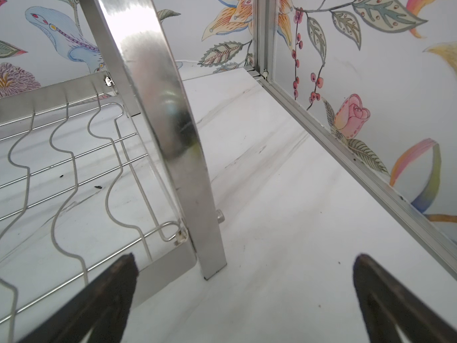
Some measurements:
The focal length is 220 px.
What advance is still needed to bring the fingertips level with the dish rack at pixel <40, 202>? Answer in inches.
5 inches

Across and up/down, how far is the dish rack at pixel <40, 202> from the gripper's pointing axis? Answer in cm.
21 centimetres to the left, 7 centimetres down

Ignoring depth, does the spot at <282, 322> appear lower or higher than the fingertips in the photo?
lower

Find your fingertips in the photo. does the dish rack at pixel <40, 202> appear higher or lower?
higher

